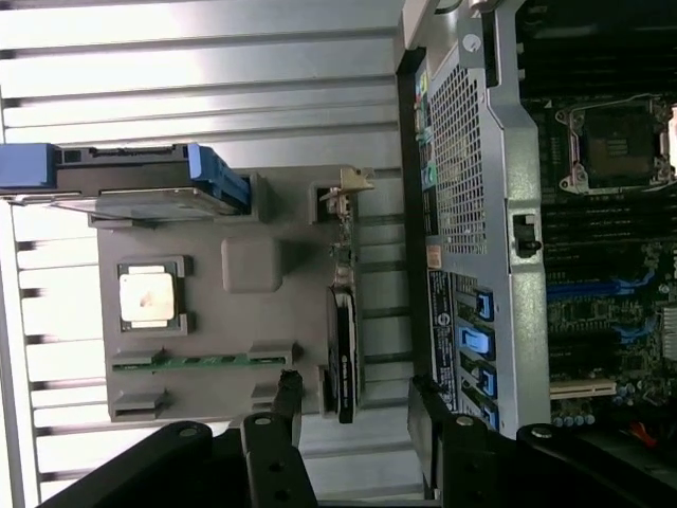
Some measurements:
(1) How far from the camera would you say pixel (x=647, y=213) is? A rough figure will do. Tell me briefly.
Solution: Approximately 0.34m.
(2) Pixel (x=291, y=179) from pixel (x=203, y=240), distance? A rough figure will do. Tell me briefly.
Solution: 0.09m
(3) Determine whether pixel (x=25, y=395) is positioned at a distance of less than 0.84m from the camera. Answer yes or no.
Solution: yes
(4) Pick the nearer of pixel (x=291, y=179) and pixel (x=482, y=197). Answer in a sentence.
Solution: Pixel (x=482, y=197) is closest.
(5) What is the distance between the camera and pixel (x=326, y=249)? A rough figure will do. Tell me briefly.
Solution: Approximately 0.35m.
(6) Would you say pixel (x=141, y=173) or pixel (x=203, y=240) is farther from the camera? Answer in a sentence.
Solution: I'd go with pixel (x=203, y=240).
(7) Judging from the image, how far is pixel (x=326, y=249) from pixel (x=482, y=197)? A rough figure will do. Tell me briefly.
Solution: About 0.16m, straight-line.
